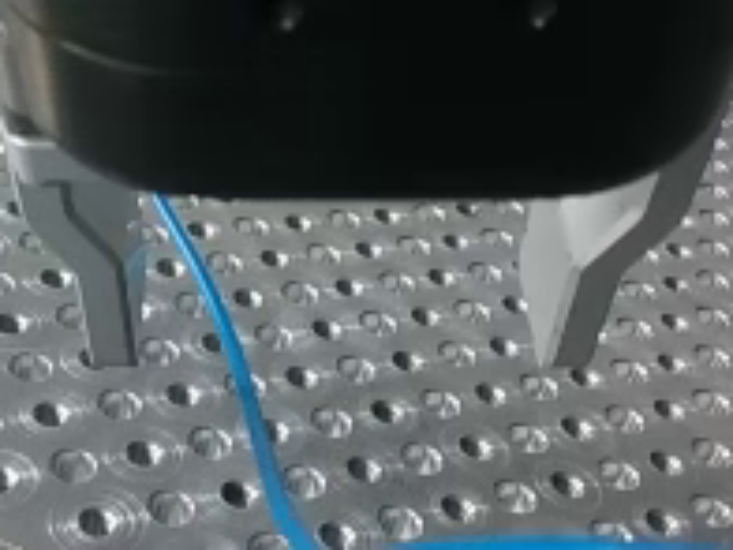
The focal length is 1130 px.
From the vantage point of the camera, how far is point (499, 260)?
312mm

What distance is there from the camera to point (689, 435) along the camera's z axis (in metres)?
0.27

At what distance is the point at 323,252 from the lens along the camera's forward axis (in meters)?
0.29

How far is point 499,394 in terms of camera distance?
0.26 m

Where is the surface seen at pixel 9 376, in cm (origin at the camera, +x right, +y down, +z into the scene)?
(-7.1, 2.0, 22.1)

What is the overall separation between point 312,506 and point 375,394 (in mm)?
40

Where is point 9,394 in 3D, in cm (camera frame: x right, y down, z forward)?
(-7.0, 2.4, 21.7)

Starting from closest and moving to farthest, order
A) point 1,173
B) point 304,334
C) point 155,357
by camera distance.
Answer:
point 155,357
point 304,334
point 1,173

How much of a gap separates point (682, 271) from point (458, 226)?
6.7cm

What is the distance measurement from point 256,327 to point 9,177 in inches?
3.05

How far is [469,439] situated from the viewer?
0.25 m

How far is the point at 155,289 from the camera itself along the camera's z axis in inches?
10.13

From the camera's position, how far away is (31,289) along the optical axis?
0.24 meters

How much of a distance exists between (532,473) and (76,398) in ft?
0.32

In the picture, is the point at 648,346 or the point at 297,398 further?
the point at 648,346

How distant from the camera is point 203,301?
0.850 ft

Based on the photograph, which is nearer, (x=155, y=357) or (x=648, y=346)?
(x=155, y=357)

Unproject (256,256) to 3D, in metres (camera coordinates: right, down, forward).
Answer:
(-0.027, -0.005, 0.281)

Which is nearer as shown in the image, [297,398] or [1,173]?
[297,398]

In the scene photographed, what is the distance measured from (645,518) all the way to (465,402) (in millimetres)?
44

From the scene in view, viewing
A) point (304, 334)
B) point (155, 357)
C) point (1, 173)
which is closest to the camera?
point (155, 357)

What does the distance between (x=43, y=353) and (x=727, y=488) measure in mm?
150

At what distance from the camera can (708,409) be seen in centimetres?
28.0
